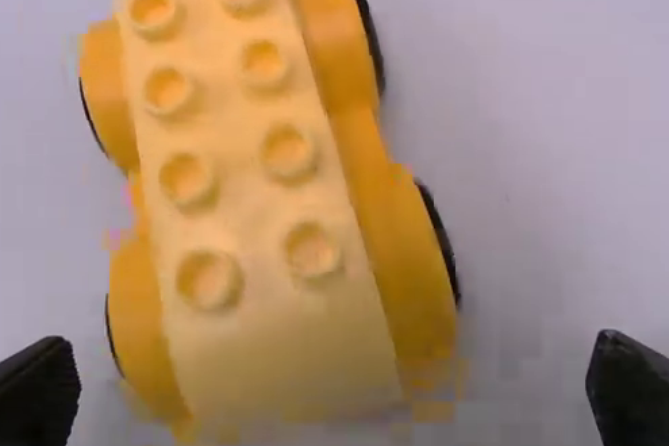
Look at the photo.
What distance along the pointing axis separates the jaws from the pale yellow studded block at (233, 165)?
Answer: Looking down the gripper's axis, the fingertips are behind the pale yellow studded block at (233, 165) by 5 mm.
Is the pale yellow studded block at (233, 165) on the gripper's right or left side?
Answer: To grasp the pale yellow studded block at (233, 165), the jaws have to slide left.
